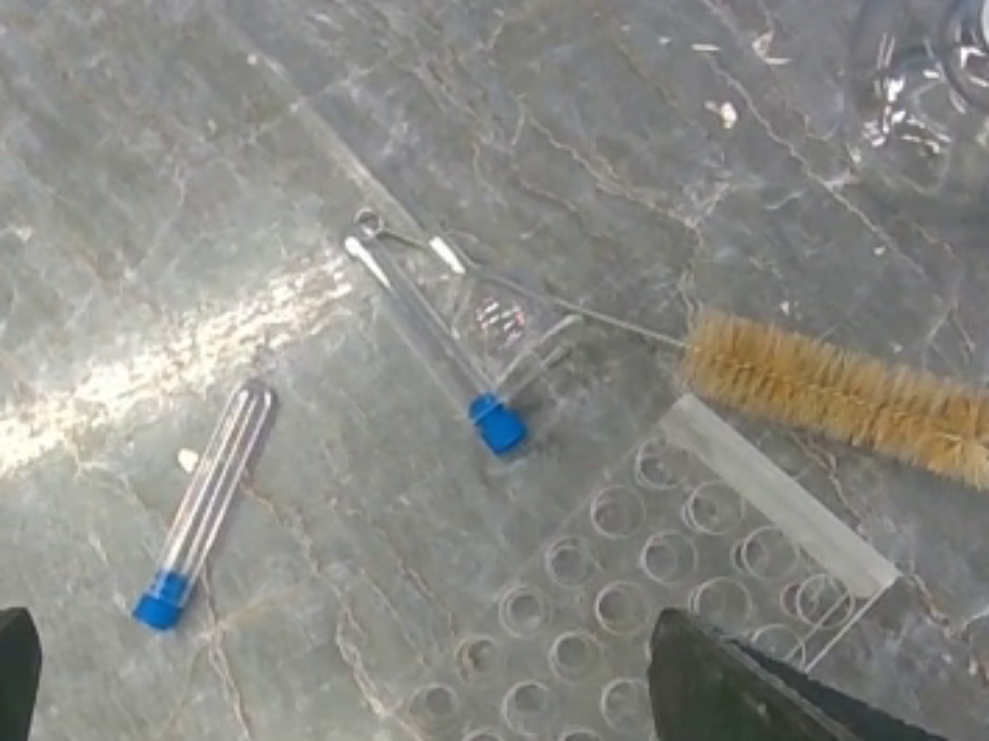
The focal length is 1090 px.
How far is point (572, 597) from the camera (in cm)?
33.1
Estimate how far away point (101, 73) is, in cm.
37.2
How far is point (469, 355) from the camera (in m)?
0.345
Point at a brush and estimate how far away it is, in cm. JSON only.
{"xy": [931, 422], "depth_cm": 30.4}
